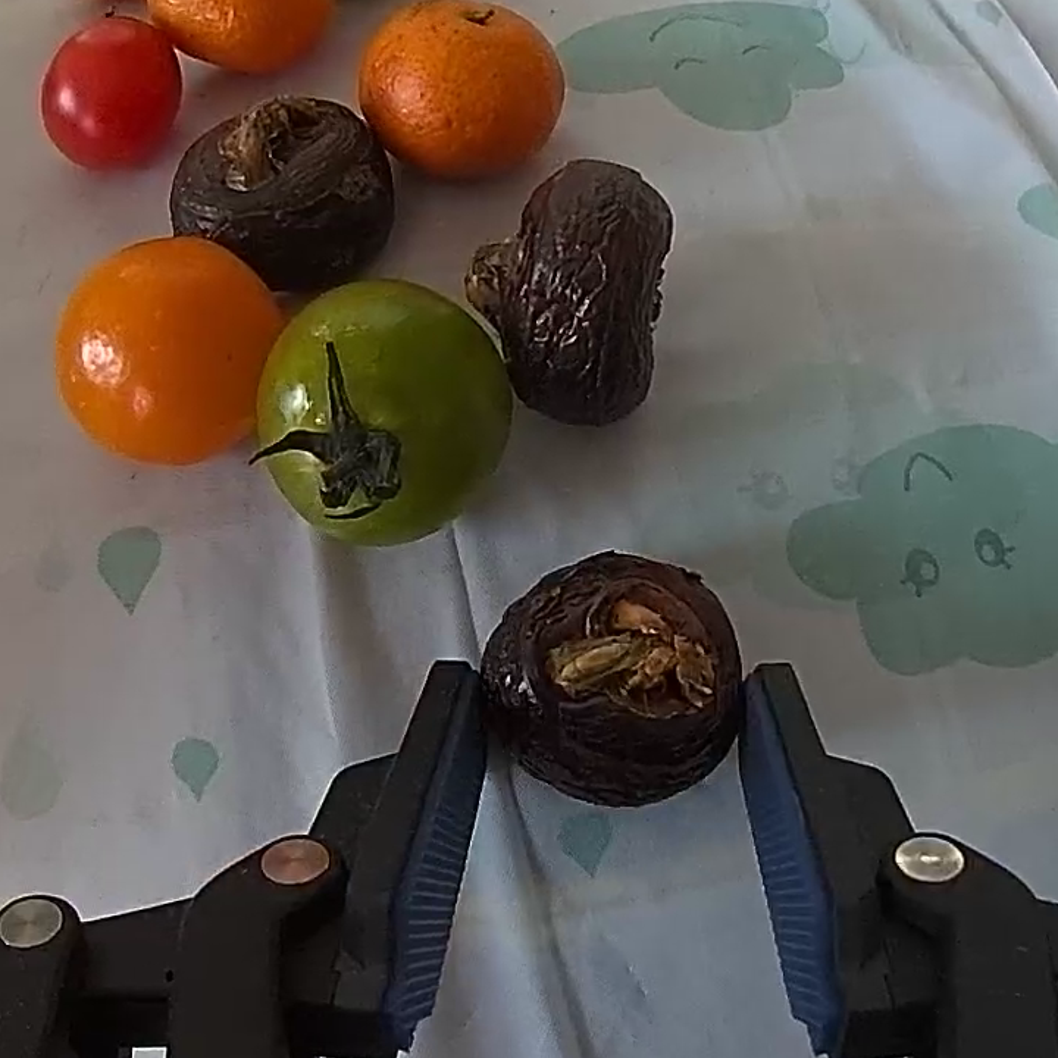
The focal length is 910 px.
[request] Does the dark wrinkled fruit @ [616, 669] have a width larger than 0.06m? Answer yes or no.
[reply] no
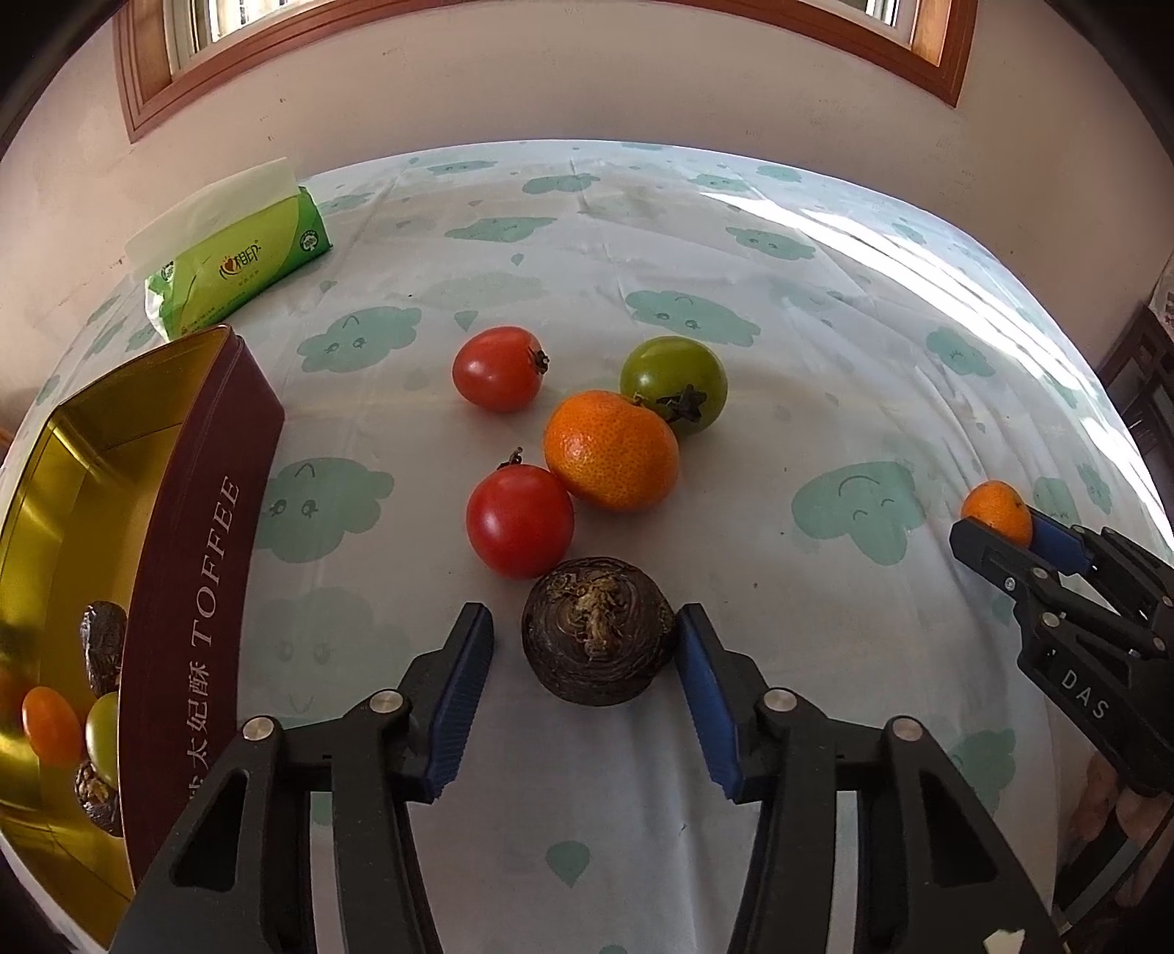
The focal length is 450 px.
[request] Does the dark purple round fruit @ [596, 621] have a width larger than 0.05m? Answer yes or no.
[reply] no
